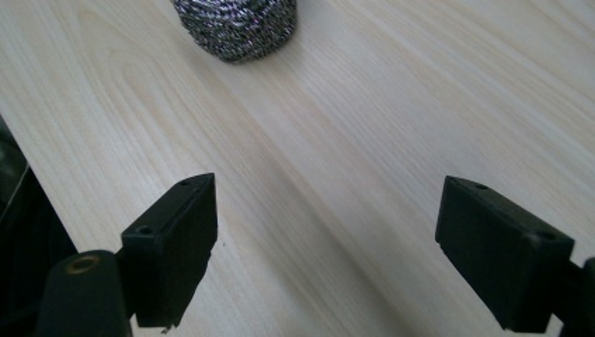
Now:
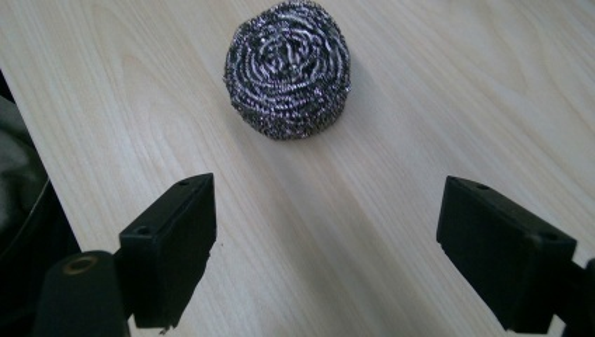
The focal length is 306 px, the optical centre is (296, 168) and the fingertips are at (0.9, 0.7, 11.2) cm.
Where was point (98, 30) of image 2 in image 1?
out of view
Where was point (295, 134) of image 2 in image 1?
[248, 47]
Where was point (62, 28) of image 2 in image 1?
out of view
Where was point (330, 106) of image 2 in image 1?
[276, 3]
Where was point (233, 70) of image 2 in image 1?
out of view
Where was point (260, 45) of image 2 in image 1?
out of view
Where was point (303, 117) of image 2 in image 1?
[250, 17]
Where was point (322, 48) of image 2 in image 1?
out of view
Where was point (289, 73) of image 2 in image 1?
out of view
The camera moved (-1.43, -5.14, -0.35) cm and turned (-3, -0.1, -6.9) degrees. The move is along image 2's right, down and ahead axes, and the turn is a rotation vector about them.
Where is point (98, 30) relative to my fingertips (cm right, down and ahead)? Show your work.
Match in image 1: out of view, so can't triangulate
Depth ≈ 18.5 cm
Right of the camera = (x − centre x) × depth / focal length = (98 − 296) × 18.5 / 306 = -12.0 cm
Down from the camera = (y − centre y) × depth / focal length = (30 − 168) × 18.5 / 306 = -8.3 cm
Offset = (right, down, depth) − fingertips = (-12.0, -8.3, 18.5) − (0.9, 0.7, 11.2) = (-12.9, -9.0, 7.3) cm
If I closed now, would that point be between the fingertips? no
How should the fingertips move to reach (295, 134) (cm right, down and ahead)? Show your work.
Match in image 1: (248, 47)
Lens distortion: small
Corrected for the turn = (248, 47) rotated by (3, 0.1, 6.9) degrees = (264, 23)
Parallax in y = 23 − 134 = -111 px
Pixels from centre = 23 − 168 = -145 px
Depth = (focal length × move down − pixels from centre × move ahead) / parallax = (306 × (-5.14) − (-145) × (-0.35)) / (-111) = (-1572.84 − 50.75) / (-111) = -1623.59 / (-111) = 14.6 cm
Right of the camera = (x − centre x) × depth / focal length = (295 − 296) × 14.6 / 306 = 0.0 cm
Down from the camera = (y − centre y) × depth / focal length = (134 − 168) × 14.6 / 306 = -1.6 cm
Offset = (right, down, depth) − fingertips = (0.0, -1.6, 14.6) − (0.9, 0.7, 11.2) = (-0.9, -2.3, 3.4) cm
If I closed now, would that point be between the fingertips? no
